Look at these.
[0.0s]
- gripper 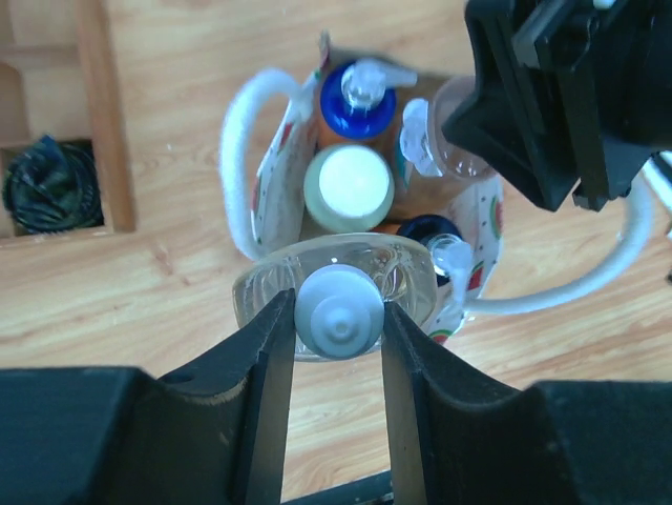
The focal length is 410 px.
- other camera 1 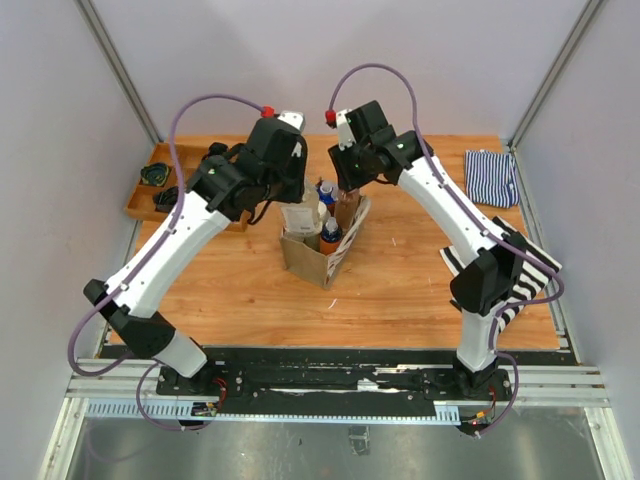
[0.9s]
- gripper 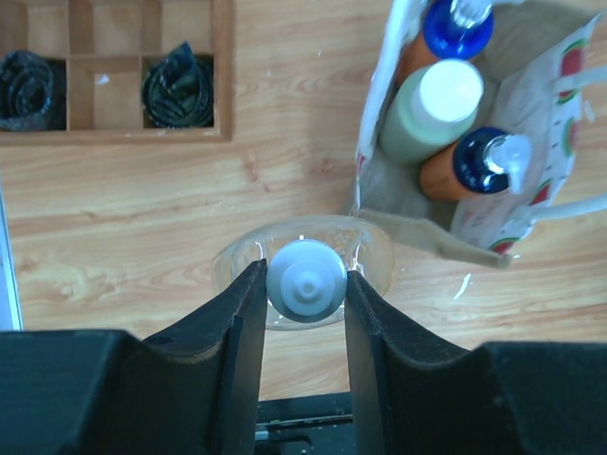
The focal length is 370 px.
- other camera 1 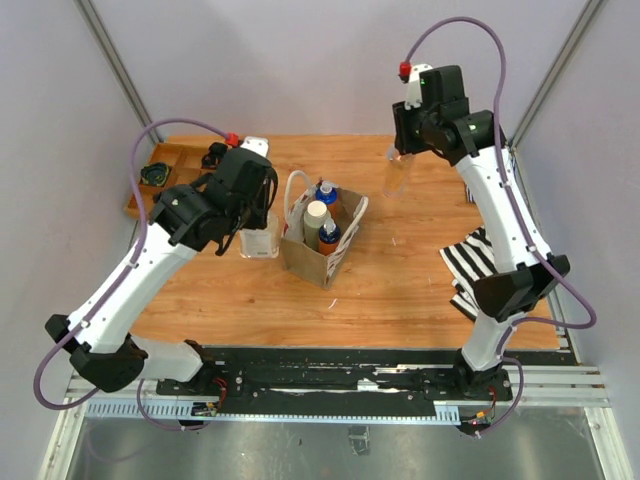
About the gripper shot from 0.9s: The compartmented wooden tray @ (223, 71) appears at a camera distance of 16.2 inches.
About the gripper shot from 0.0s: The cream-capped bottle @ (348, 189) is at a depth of 10.8 inches.
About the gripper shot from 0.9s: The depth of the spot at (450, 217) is 17.2 inches.
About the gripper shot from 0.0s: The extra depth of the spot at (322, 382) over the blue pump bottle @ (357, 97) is 6.8 inches.
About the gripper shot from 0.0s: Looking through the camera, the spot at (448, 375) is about 3.1 inches away.
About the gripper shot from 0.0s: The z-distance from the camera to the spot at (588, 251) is 17.9 inches.
